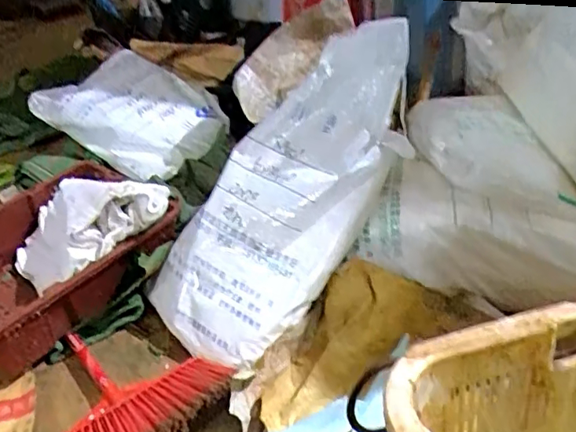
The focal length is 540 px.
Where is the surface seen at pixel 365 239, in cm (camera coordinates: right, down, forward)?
(13.7, 4.3, 96.3)

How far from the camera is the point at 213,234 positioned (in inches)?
40.46

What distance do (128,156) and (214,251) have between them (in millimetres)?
733

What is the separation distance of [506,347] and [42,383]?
844mm

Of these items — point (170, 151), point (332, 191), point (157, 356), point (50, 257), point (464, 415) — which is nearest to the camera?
point (464, 415)

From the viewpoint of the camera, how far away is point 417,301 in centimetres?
99.1

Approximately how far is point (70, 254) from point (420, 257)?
64.9 cm

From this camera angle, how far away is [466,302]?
98.5cm

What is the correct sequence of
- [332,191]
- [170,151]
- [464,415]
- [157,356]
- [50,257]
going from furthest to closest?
[170,151], [50,257], [157,356], [332,191], [464,415]

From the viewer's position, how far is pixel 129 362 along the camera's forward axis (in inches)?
41.31

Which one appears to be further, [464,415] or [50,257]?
[50,257]

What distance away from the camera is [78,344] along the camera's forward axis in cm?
103.8

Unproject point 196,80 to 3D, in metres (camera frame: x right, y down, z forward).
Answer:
(-0.270, -0.401, 1.604)

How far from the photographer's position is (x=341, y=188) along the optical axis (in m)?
0.950

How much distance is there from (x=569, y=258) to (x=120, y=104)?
1393 mm

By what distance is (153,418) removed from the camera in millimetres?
851

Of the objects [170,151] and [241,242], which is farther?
[170,151]

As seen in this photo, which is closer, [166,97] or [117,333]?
[117,333]

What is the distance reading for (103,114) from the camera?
1.734 metres

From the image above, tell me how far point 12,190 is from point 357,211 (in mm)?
1170

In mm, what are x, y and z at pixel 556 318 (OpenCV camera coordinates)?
(262, 100, 529)

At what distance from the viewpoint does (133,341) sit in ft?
3.489

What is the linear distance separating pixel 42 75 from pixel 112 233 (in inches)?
63.04
